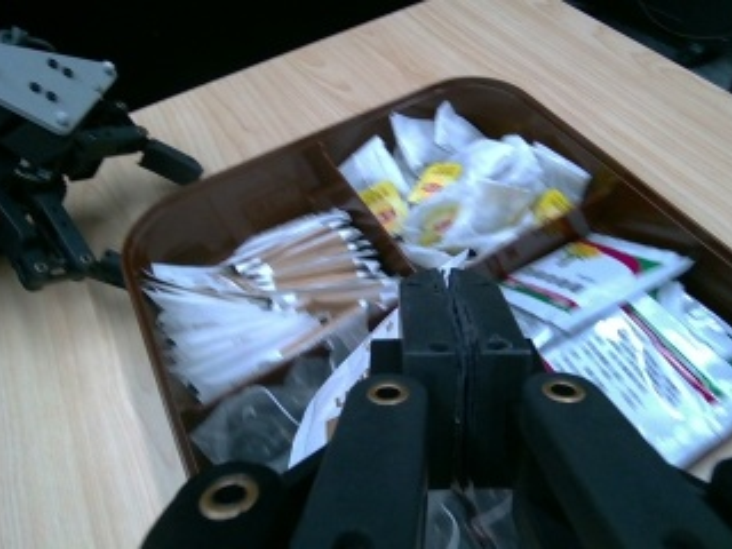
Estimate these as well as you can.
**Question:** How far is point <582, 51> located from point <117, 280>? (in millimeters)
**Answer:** 414

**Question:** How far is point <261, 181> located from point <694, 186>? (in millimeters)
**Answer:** 289

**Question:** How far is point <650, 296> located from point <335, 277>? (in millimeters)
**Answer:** 154

